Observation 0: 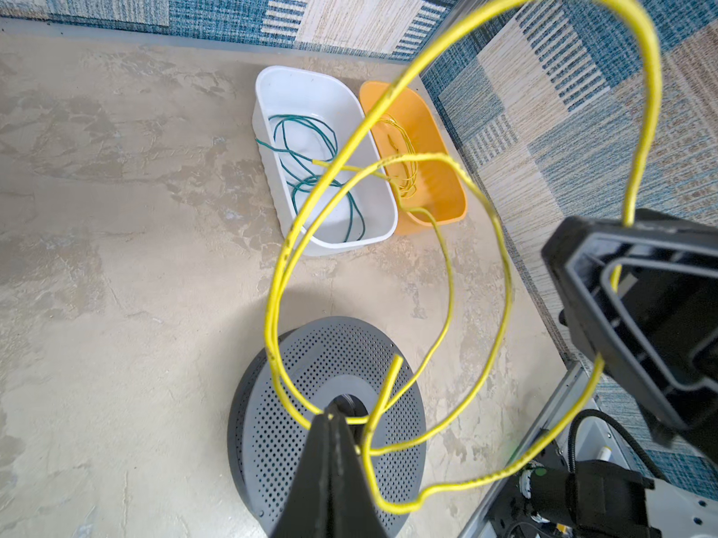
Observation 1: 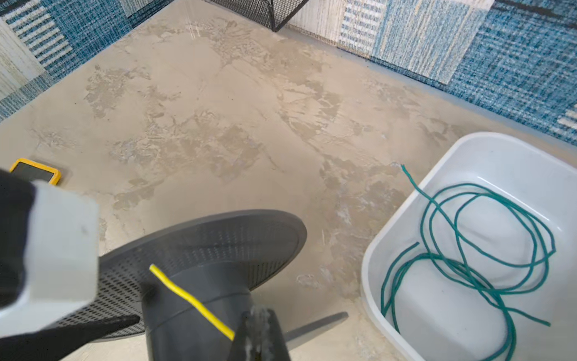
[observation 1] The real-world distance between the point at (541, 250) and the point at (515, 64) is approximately 230 mm.
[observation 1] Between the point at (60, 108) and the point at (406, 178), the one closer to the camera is the point at (406, 178).
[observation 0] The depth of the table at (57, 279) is 250 mm.
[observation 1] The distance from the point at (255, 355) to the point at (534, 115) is 523 mm.
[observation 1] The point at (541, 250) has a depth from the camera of 336 mm.
